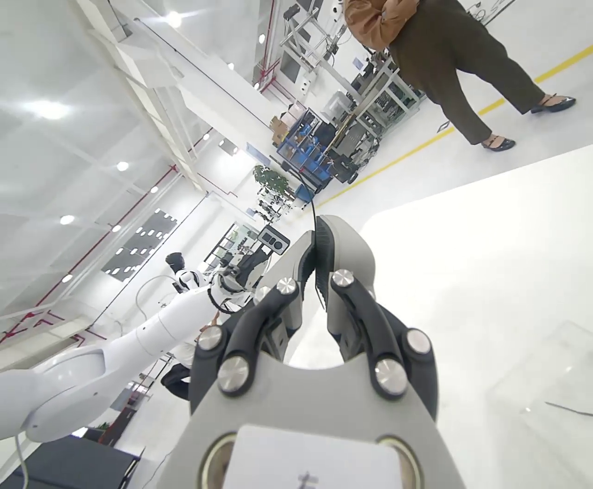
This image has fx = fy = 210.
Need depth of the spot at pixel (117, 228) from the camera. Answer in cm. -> 532.2 centimeters
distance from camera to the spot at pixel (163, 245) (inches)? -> 220.3 inches
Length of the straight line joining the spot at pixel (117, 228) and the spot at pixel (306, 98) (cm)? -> 588.4 centimeters
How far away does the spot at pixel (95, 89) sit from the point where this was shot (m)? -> 3.483 meters
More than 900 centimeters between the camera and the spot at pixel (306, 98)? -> no
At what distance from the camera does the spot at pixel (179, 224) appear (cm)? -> 580.6 centimeters
